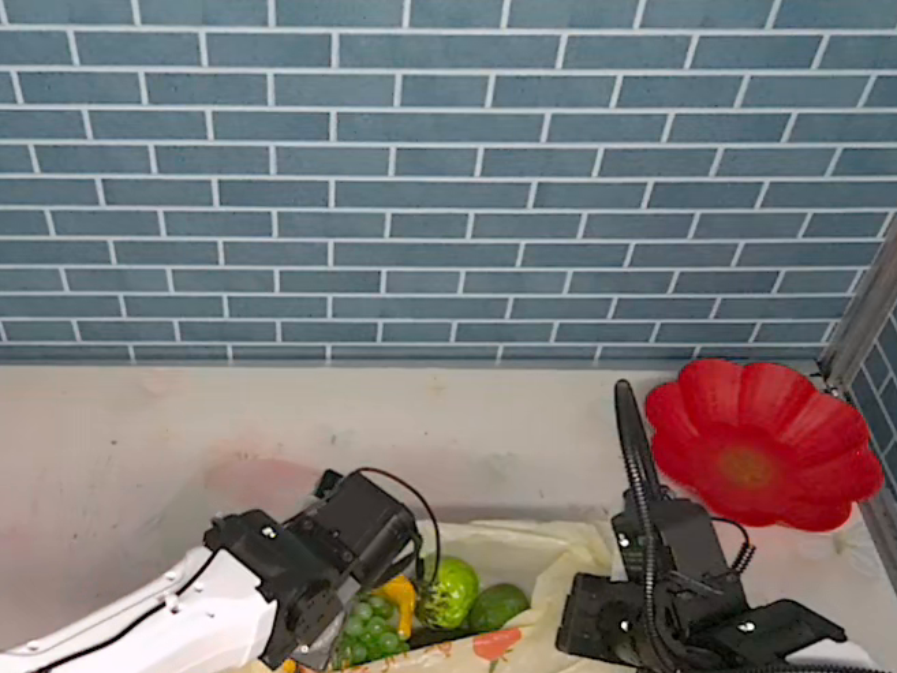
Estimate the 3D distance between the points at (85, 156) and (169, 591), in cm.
64.1
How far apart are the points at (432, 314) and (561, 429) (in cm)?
20.7
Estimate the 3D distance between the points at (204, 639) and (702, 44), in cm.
76.6
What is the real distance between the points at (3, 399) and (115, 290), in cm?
19.3
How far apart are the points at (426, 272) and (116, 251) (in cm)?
35.7
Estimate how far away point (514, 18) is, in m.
0.93
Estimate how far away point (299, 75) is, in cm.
97.9
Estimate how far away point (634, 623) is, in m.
0.74
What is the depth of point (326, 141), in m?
1.03
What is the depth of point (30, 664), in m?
0.50
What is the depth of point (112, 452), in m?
1.15
